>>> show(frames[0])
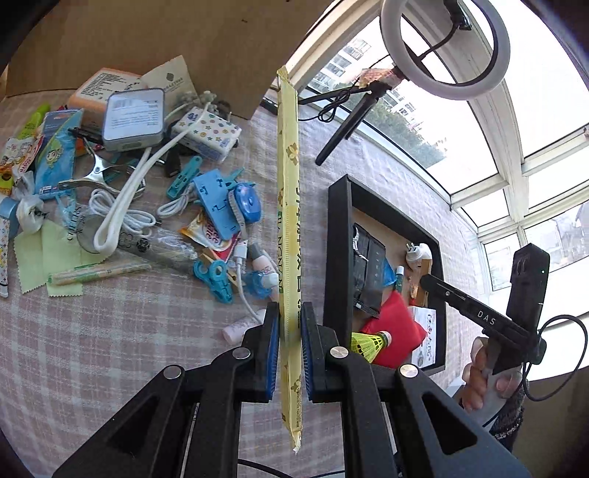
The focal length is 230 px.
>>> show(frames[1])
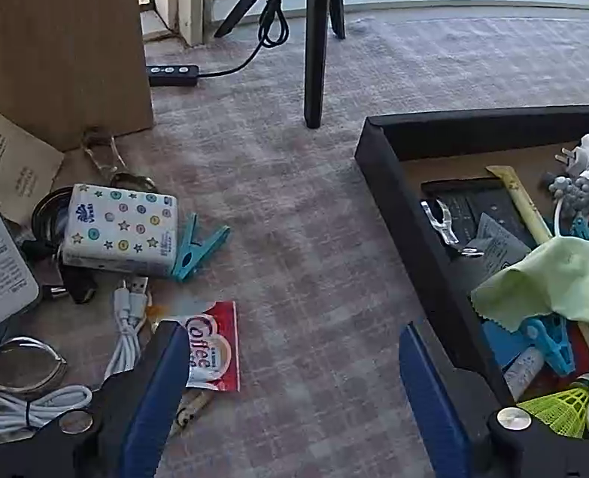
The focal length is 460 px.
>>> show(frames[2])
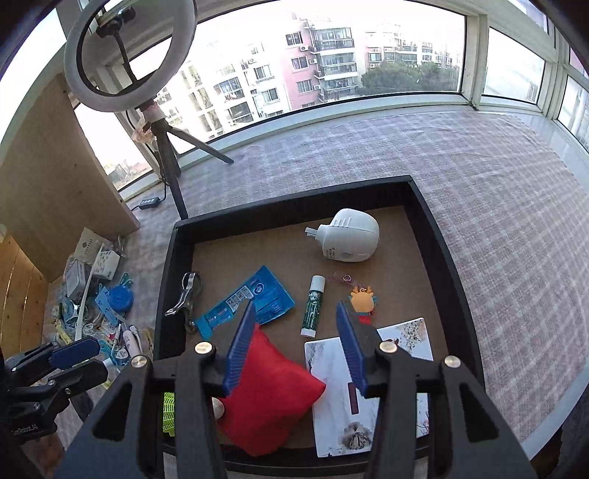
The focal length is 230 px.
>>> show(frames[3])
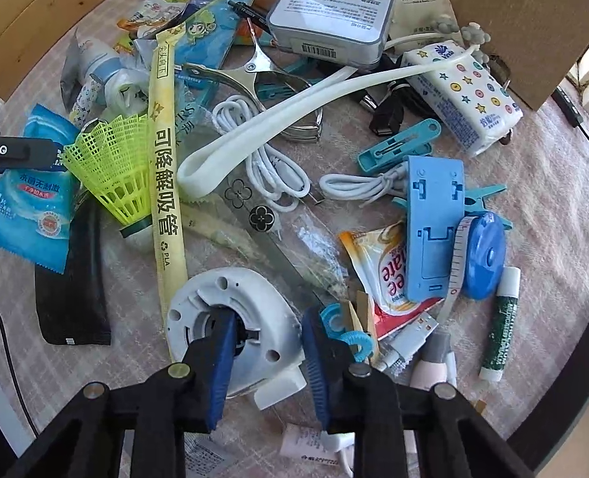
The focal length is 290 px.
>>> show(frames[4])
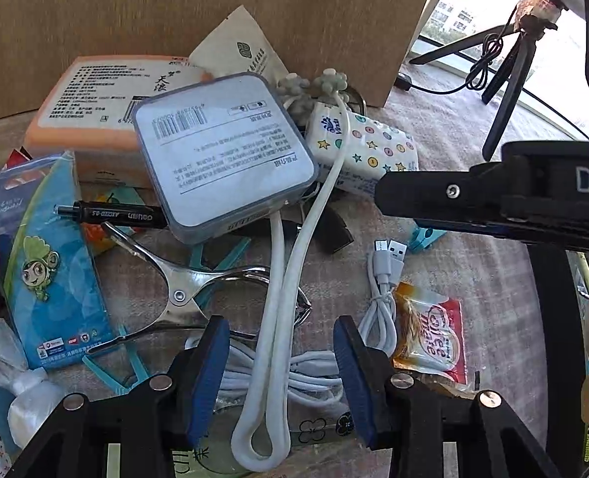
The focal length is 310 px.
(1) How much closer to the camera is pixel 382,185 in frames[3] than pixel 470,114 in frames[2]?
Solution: 26.1 cm
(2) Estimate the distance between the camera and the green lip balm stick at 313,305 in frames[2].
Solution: 24.5 cm
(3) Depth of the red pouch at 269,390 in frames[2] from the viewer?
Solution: 17.0 cm
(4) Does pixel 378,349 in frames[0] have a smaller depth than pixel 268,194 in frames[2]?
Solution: Yes
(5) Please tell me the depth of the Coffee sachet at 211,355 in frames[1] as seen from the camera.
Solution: 27.8 cm
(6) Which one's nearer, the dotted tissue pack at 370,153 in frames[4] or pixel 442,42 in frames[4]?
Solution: The dotted tissue pack at 370,153 in frames[4]
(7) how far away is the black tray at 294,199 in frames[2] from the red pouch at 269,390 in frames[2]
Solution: 22.2 cm
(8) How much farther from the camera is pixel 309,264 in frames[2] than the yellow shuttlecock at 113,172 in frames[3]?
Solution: 15.4 cm
